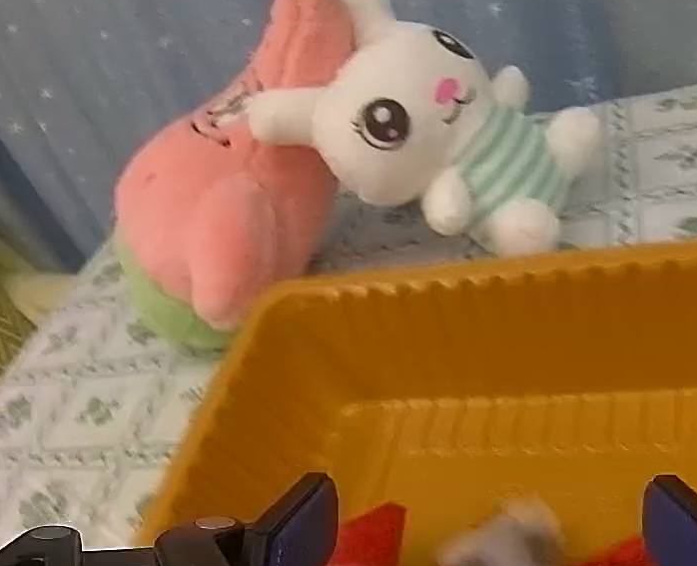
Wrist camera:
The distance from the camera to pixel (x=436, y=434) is thirty-four centimetres.
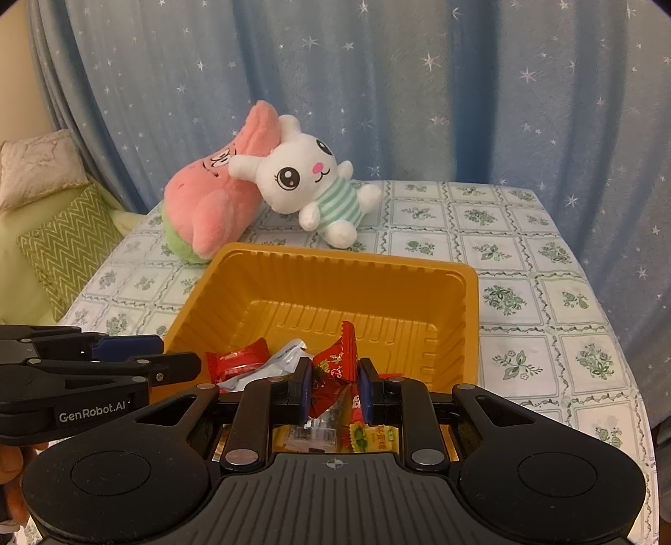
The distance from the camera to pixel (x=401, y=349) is thirty centimetres.
